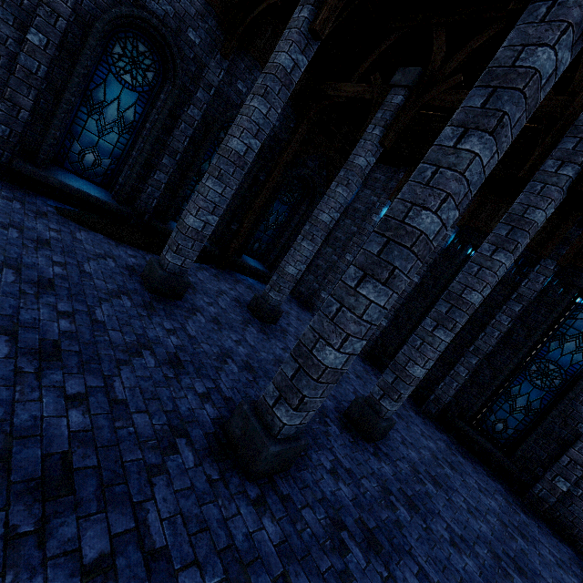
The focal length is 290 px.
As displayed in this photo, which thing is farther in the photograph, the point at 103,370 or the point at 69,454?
the point at 103,370

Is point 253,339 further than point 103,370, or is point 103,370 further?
point 253,339

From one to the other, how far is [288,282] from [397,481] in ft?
16.3

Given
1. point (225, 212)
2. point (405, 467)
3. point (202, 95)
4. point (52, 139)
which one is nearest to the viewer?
point (405, 467)

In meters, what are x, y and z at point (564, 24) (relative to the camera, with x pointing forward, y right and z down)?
(2.46, 2.31, -2.26)

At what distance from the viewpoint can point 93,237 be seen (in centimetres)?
655

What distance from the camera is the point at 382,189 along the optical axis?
1239 centimetres

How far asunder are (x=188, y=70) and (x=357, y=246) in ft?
27.0

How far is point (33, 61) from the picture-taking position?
5.80 meters

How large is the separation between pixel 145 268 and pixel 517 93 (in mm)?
6238

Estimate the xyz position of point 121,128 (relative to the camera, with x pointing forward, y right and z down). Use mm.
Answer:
(7508, -4376, -4188)

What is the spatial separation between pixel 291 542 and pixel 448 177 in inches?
150

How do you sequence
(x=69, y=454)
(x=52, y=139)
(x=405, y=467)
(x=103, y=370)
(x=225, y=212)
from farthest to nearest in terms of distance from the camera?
(x=225, y=212)
(x=52, y=139)
(x=405, y=467)
(x=103, y=370)
(x=69, y=454)

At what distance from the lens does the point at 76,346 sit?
3461 mm

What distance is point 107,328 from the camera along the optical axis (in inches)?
160

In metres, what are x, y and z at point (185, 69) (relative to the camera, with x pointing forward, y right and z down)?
(7.32, -2.67, -5.57)

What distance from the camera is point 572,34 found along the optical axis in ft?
8.21

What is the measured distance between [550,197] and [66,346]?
727 cm

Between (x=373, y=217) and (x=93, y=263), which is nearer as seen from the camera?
(x=93, y=263)

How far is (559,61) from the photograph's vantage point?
2611 millimetres

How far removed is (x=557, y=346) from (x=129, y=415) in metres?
10.4

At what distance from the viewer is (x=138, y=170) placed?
764cm

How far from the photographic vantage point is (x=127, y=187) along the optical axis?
766 cm
